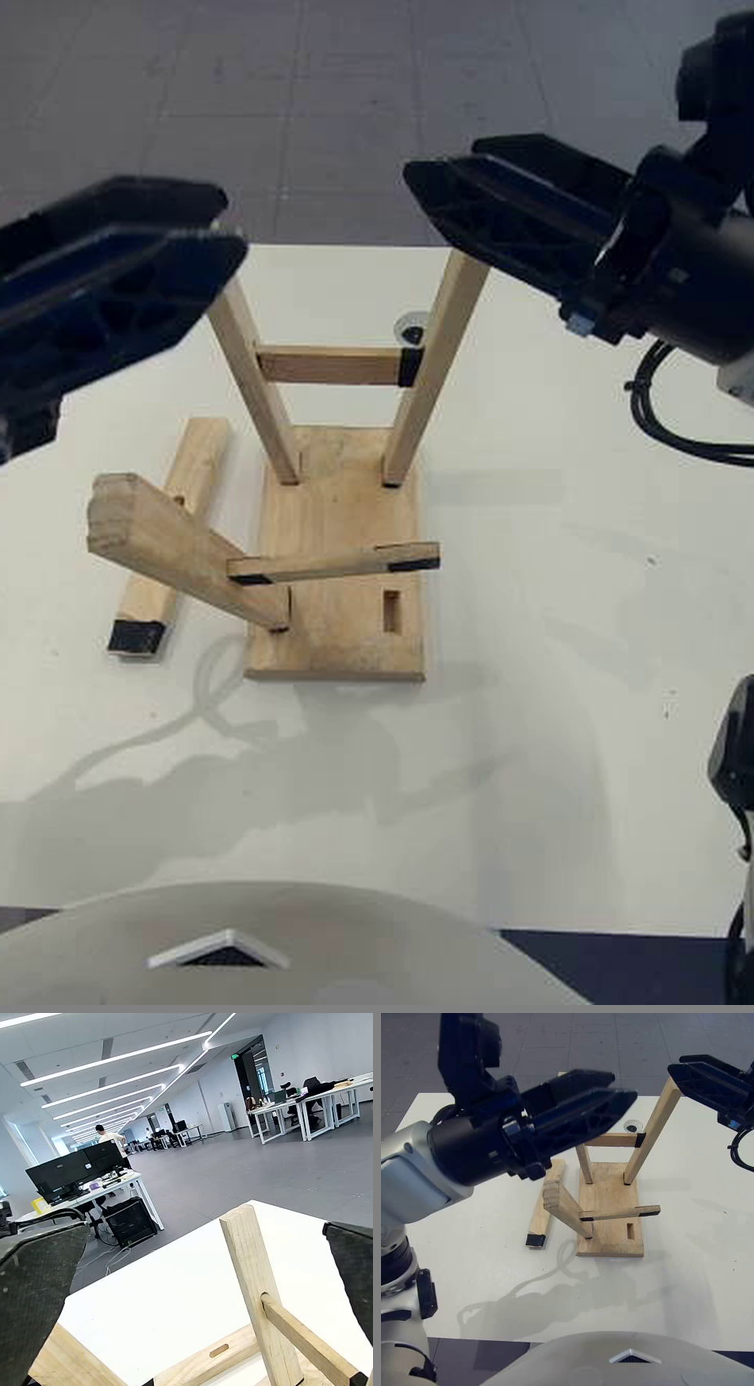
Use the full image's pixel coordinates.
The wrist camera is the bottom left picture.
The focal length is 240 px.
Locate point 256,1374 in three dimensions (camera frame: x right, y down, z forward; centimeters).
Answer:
(8.6, 21.5, 27.7)

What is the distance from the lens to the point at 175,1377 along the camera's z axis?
29.6cm

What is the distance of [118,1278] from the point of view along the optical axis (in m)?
0.706

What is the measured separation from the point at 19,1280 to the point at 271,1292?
0.196 metres

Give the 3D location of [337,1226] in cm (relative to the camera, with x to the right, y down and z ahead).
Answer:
(5.5, 1.0, 8.3)

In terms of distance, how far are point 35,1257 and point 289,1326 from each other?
0.563ft

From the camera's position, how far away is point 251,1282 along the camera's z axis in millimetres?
201

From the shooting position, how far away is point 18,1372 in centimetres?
6.3

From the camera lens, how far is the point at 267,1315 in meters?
0.201

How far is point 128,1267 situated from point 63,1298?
692 millimetres

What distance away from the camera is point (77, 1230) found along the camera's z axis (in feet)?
0.302

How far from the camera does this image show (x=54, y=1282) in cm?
7.9

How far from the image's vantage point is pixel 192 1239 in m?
0.742

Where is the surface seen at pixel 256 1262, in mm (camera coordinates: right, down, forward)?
(60, 55, 201)

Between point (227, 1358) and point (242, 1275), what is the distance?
168mm

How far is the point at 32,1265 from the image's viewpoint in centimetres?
6.9
